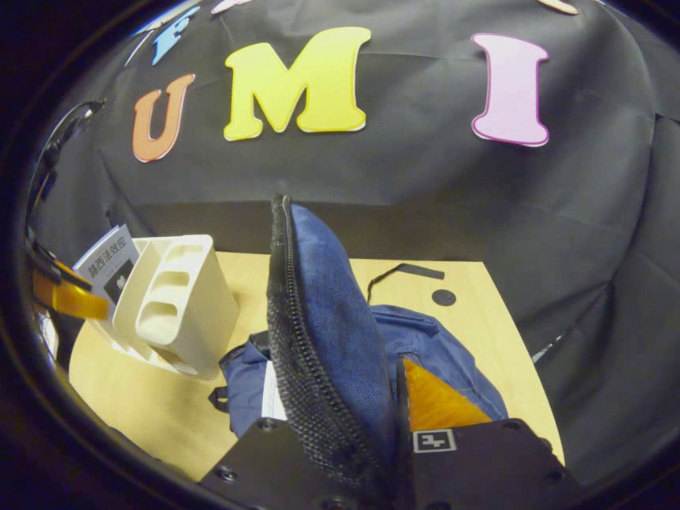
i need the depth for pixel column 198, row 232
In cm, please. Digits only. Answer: 74.4
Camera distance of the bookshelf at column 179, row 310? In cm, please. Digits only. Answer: 33.3
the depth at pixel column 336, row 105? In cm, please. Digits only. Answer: 48.3
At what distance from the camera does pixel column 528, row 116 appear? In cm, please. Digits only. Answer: 36.7
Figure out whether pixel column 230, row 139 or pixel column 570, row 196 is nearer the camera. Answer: pixel column 570, row 196
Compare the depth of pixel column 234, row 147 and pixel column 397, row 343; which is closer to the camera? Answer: pixel column 397, row 343
